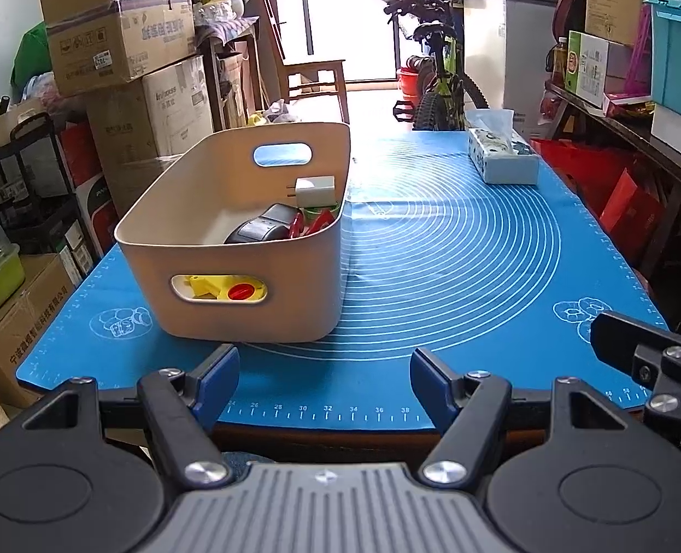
**Question:** What's the length of the vector from the blue silicone mat @ [463, 260] to the white charger @ [314, 190] (inches)? Digits only.
**Answer:** 8.1

**Question:** which of the blue silicone mat @ [463, 260] and the beige plastic bin @ [239, 249] does the camera see from farther away
**Answer:** blue silicone mat

**Question:** Give me the depth of pixel [187, 135]. [inches] Digits only.
**Answer:** 48.6

